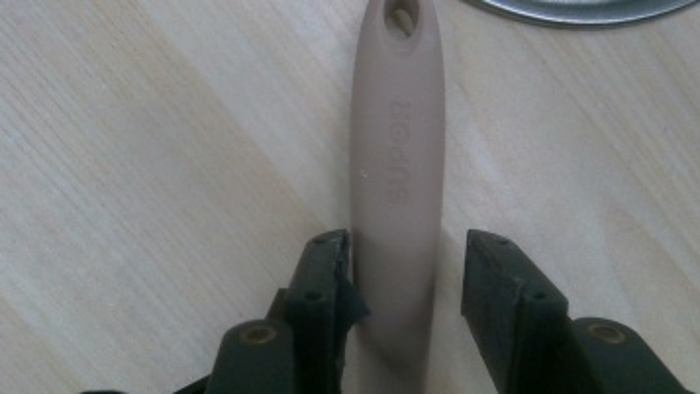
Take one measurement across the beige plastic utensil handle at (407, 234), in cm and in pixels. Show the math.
Real span: about 1.9 cm
Endpoints: (353, 234), (438, 234)
Span in pixels = 438 - 353 = 85 px
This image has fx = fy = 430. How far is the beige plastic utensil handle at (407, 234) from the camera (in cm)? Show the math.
Depth = focal length * real span / span in pixels = 430 * 1.9 / 85 = 9.6 cm
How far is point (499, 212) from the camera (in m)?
0.127
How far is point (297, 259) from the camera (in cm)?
12.4
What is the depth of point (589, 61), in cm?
12.5
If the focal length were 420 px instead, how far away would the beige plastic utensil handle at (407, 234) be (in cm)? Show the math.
Depth = focal length * real span / span in pixels = 420 * 1.9 / 85 = 9.4 cm
